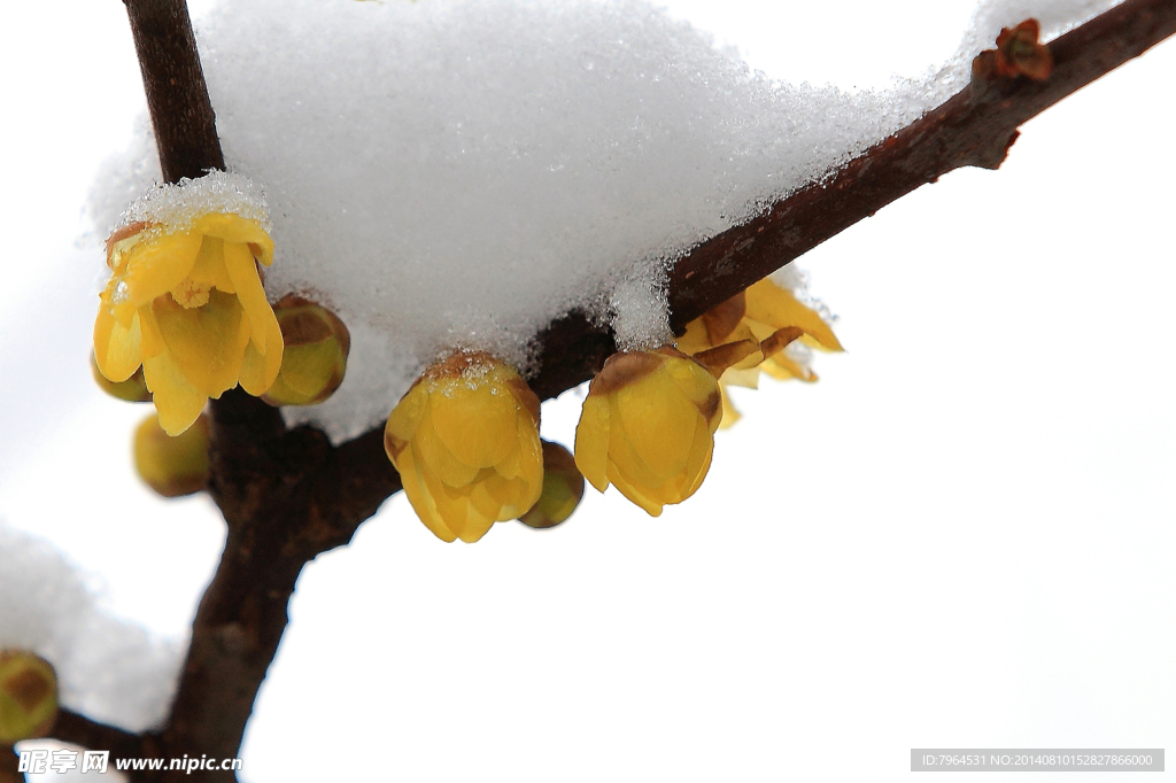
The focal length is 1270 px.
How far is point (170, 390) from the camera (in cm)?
12.6
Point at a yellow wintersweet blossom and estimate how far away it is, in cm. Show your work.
Pixel: (188, 314)
Edge pixels: (177, 434), (198, 217)
Apparent size = √((198 − 177)² + (434 − 217)²) = 218 px
Actual size ≈ 2.1 cm
Distance from the camera = focal length × actual size / apparent size = 1270 × 2.1 / 218 = 12.2 cm
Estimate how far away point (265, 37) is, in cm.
14.7
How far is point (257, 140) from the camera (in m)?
0.142
